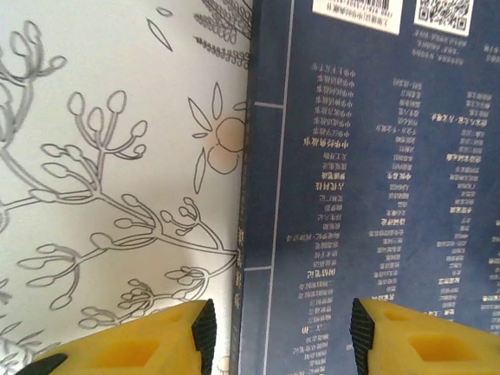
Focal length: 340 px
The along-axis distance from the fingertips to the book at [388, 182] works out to 3.8 centimetres.
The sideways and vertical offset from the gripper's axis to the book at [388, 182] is 3.7 centimetres to the right and 2.3 centimetres up.
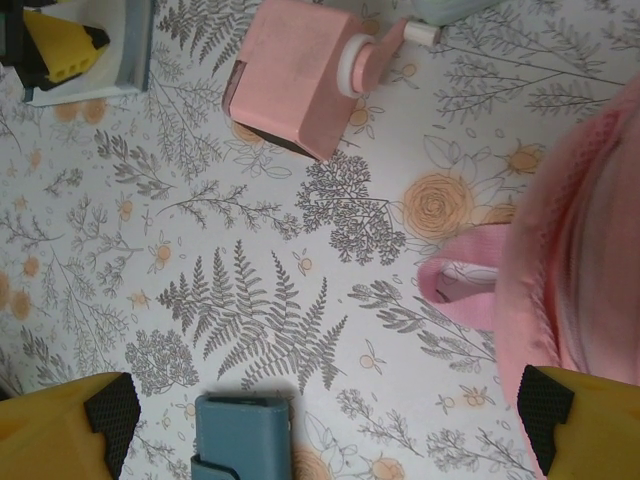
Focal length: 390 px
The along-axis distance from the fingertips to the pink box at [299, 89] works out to 15.7 centimetres.
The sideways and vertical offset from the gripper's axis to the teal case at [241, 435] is 5.4 centimetres to the left and 15.4 centimetres down.
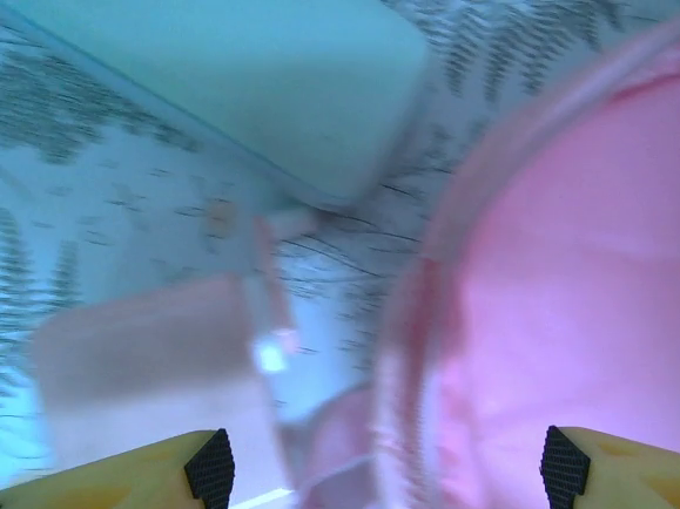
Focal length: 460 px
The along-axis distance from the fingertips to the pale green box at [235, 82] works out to 9.5 centimetres.
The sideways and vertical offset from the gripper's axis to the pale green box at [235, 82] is 5.0 centimetres to the left and 6.6 centimetres up.
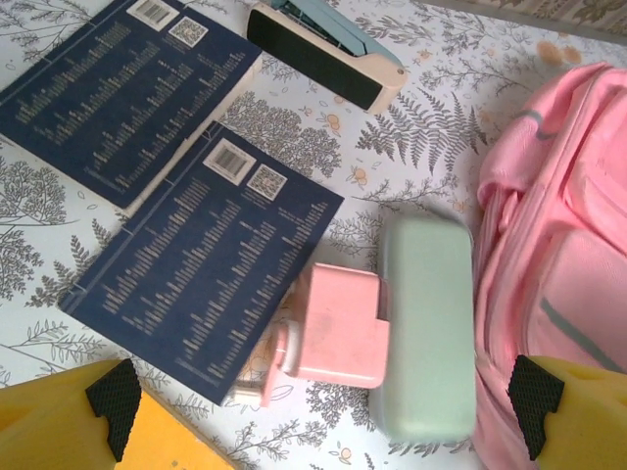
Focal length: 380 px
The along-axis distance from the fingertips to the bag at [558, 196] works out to 24.9 centimetres.
